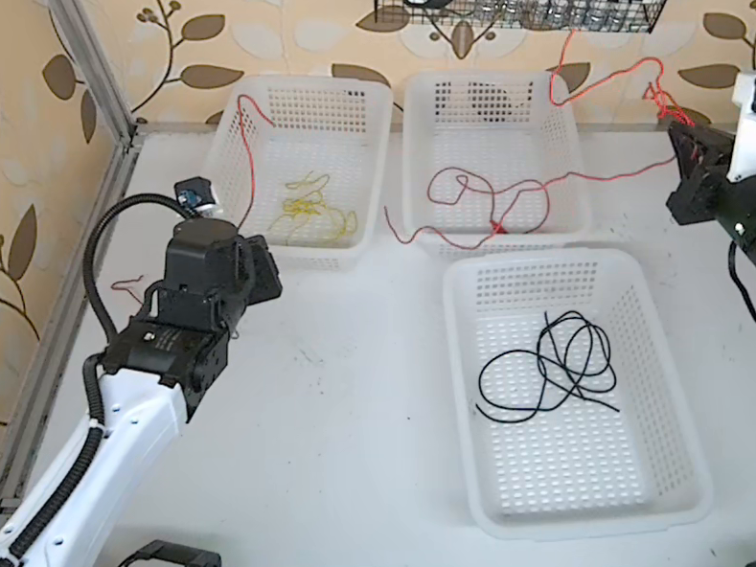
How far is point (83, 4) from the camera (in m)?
1.08
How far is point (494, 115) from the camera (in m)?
1.21
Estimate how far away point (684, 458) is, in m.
0.78
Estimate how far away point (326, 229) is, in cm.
108.3
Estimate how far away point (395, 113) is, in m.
1.11
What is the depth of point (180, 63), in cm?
115.9
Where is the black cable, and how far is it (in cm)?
(569, 360), 93.0 cm
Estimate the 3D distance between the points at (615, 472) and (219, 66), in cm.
85.0
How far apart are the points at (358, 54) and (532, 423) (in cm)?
62.1
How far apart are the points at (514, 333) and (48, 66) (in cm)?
78.2
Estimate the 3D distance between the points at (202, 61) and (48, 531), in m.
0.83
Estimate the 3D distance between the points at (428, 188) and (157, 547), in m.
0.63
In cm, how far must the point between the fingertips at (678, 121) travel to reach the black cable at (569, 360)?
38.2
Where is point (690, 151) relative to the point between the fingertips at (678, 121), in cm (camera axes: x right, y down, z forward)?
0.5, 3.1, -1.5
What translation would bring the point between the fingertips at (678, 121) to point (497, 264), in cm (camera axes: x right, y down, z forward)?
-14.8, 16.2, 24.5
